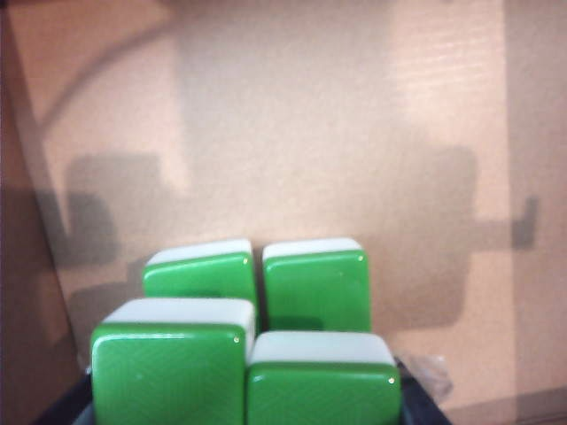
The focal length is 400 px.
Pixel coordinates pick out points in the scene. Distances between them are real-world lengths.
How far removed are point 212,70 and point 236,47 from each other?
11 millimetres

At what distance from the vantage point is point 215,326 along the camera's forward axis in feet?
0.27

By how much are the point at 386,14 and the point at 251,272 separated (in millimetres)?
92

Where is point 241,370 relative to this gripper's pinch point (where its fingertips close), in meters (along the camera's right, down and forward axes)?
(-0.001, -0.007, -0.014)

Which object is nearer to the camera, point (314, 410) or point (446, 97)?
point (314, 410)

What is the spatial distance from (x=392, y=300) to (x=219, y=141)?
8.3 cm

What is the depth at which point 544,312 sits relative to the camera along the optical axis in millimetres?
154

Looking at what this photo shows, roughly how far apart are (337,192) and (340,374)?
70 mm

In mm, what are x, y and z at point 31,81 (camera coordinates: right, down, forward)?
(-79, -40, 123)

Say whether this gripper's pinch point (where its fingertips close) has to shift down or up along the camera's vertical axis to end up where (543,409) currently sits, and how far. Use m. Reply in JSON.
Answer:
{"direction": "down", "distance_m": 0.041}

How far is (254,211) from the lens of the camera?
0.14 m

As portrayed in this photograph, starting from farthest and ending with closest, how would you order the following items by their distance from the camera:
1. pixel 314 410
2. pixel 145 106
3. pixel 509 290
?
pixel 509 290
pixel 145 106
pixel 314 410

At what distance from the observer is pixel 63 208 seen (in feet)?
0.43

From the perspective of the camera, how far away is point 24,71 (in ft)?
0.40

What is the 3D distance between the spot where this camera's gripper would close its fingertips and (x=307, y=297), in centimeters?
3.3

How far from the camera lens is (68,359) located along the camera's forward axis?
0.14 metres

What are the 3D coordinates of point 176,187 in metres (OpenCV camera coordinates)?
(-0.038, -0.009, 0.133)

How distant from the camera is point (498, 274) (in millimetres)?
149

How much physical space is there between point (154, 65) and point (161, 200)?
43 mm

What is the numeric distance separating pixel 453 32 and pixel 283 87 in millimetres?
58

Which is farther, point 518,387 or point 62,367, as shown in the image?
point 518,387

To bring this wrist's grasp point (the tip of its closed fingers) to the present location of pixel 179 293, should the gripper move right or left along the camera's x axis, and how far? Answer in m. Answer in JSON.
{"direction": "left", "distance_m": 0.023}

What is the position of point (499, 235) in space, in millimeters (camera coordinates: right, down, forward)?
(75, 8, 146)

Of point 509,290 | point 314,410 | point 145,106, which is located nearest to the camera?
point 314,410

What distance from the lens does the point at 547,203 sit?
0.479ft

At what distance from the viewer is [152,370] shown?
80mm
